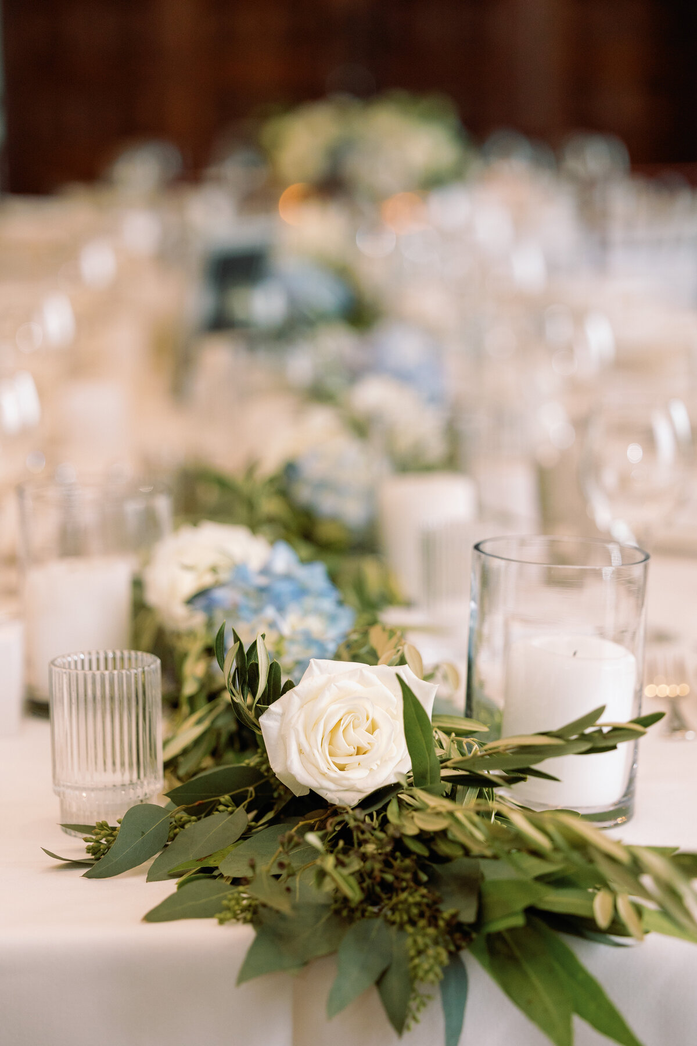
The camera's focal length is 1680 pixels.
what depth is the clear glass candle holder at x=559, y=658 at roughly 0.867 meters
Give me the range from the camera to the white pillar candle at x=564, y=699. roughly 0.864 meters
distance from camera to the white rose at x=343, y=729? roughly 0.778 meters
